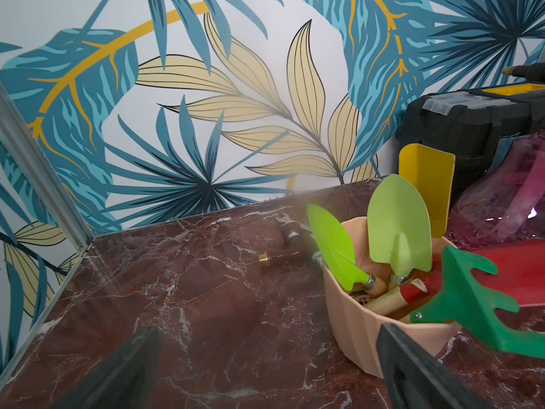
> Estimate the real-world distance between the overhanging green rake at [478, 304] and the point at [149, 24]. Give it in centimetres. Digits only.
55.9
> how far is it the gardening tools at [399, 227] to the point at [475, 94]
Give it in centimetres. Digits only.
42.4
> What depth does the camera see the peach pot at [358, 319] at, in centimetres? Digits only.
20.4
